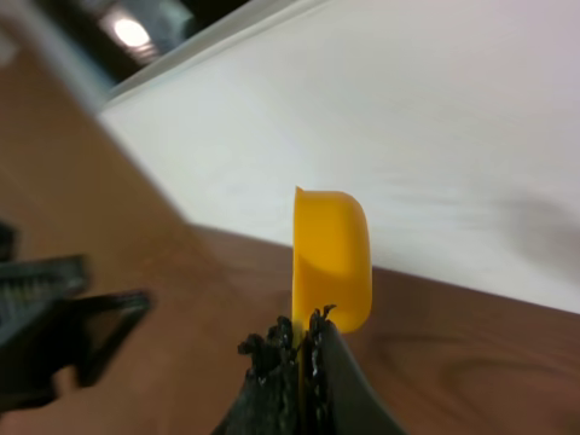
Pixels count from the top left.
Q: Which is closer to where the photo was taken from, point x=470, y=365 or point x=86, y=24?
[a] point x=470, y=365
[b] point x=86, y=24
A: a
Q: Which is closer to where the photo was taken from, point x=351, y=83 or point x=332, y=228?
[a] point x=351, y=83
[b] point x=332, y=228
A: b
Q: Which is closer to where the photo was taken from, point x=293, y=145 or point x=541, y=270?
[a] point x=541, y=270
[b] point x=293, y=145
A: a
Q: Depth to point x=91, y=34, please.
[a] 47.6 centimeters
[b] 197.5 centimeters
[c] 76.5 centimeters
[d] 122.9 centimeters
A: c
Q: Estimate how far point x=351, y=83 lies from point x=332, y=228 in the physical scene.
[a] 14.0 centimeters
[b] 26.8 centimeters
A: b
